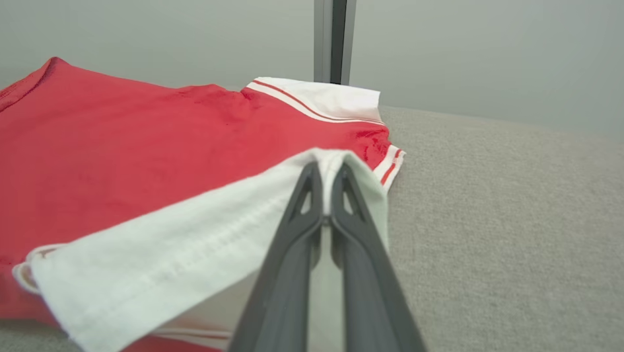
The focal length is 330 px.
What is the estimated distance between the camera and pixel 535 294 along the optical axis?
7.35 inches

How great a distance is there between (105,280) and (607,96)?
0.80 m

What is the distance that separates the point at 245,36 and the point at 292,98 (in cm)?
40.3

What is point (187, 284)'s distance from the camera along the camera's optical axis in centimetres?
10.7

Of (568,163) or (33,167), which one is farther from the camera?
(568,163)

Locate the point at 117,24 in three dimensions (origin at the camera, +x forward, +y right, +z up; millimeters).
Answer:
(715, -434, 339)

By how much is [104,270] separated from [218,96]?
275 millimetres

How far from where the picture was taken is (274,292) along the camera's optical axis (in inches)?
2.56

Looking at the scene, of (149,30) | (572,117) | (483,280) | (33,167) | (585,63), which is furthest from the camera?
(149,30)

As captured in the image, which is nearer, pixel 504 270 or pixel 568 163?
pixel 504 270

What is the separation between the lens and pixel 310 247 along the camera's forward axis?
7.7 centimetres

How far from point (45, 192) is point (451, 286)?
290 millimetres

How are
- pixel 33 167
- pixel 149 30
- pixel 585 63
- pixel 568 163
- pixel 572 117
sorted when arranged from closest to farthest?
pixel 33 167
pixel 568 163
pixel 585 63
pixel 572 117
pixel 149 30

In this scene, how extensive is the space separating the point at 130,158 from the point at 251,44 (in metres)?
0.48

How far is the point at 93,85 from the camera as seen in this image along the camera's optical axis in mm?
377

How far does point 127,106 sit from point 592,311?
426 mm

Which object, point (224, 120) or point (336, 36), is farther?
point (336, 36)

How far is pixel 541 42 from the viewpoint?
0.54m

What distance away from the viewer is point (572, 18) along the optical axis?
0.50 metres

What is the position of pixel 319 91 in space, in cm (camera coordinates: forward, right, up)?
(34.6, 0.8, 9.2)

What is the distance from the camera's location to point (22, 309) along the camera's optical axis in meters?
0.17

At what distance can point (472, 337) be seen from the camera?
6.62 inches

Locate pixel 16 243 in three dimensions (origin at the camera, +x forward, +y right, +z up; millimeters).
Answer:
(211, -187, -42)
